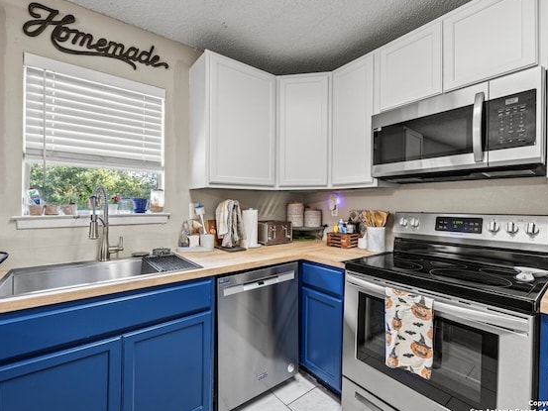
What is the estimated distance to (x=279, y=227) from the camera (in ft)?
7.97

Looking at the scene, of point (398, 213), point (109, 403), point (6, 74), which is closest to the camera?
point (109, 403)

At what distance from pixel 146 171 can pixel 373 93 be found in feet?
5.64

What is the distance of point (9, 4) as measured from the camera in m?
1.54

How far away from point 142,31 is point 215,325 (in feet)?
6.71

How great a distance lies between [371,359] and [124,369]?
1.26m

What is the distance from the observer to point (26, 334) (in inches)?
42.7

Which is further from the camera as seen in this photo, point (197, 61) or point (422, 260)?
point (197, 61)

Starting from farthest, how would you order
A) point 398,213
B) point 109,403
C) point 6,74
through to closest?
point 398,213
point 6,74
point 109,403

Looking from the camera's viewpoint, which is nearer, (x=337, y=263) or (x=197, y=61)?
(x=337, y=263)

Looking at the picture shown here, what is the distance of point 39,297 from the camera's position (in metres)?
1.10

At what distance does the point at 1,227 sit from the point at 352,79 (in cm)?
242

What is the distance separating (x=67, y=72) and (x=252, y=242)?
165 centimetres

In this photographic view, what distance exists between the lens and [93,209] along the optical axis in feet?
5.49

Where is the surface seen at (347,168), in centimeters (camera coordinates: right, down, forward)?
(56, -28, 221)

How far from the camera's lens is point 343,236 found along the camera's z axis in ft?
7.50

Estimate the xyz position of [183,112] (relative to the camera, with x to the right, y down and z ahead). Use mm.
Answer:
(-698, -720, 2189)

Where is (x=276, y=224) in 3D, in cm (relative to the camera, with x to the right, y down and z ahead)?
(2, 16, 242)

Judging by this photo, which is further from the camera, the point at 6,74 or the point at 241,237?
the point at 241,237

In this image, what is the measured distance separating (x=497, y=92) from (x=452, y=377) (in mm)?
1375

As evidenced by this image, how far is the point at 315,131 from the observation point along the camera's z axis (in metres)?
2.37

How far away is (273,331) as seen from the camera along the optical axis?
6.12 ft

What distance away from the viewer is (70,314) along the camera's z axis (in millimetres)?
1171
